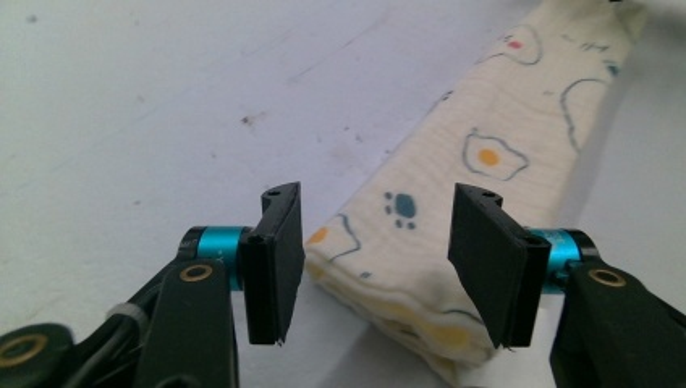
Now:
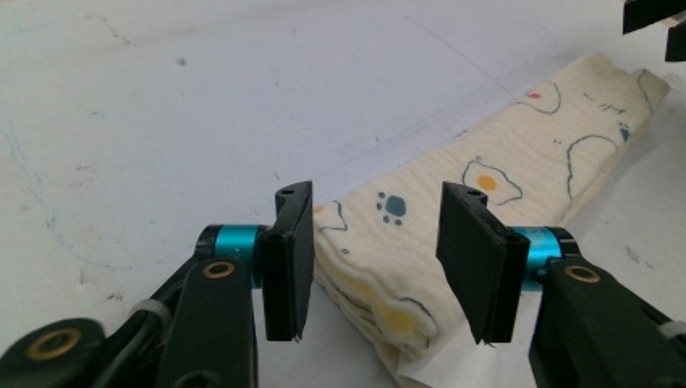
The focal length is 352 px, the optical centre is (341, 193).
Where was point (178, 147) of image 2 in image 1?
[37, 92]
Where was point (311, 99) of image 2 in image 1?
[175, 31]
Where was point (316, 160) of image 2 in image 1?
[182, 80]
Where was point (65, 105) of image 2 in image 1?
out of view
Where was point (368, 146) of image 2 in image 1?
[235, 60]
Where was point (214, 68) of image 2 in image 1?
[70, 20]
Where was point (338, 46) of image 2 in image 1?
out of view
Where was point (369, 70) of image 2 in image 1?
out of view
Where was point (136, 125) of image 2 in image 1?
out of view
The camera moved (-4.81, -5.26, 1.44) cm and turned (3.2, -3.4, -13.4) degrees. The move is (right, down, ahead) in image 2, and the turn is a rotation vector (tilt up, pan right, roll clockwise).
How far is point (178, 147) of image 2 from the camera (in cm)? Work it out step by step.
Match in image 1: (37, 92)
Lens distortion: small
With the camera's turn undone = (37, 92) rotated by (-3.2, 3.4, 13.4) degrees = (104, 56)
Disparity in y = 56 - 147 = -91 px
Pixels from centre = 56 - 193 = -137 px
Depth = (focal length · move down - pixels from centre · move ahead) / disparity = (352 · (-5.26) - (-137) · 1.44) / (-91) = (-1851.52 - (-197.28)) / (-91) = -1654.24 / (-91) = 18.2 cm
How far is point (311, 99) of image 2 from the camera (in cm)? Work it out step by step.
Match in image 1: (175, 31)
Lens distortion: small
With the camera's turn undone = (175, 31) rotated by (-3.2, 3.4, 13.4) degrees = (241, 28)
Disparity in y = 28 - 99 = -71 px
Pixels from centre = 28 - 193 = -165 px
Depth = (focal length · move down - pixels from centre · move ahead) / disparity = (352 · (-5.26) - (-165) · 1.44) / (-71) = (-1851.52 - (-237.6)) / (-71) = -1613.92 / (-71) = 22.7 cm
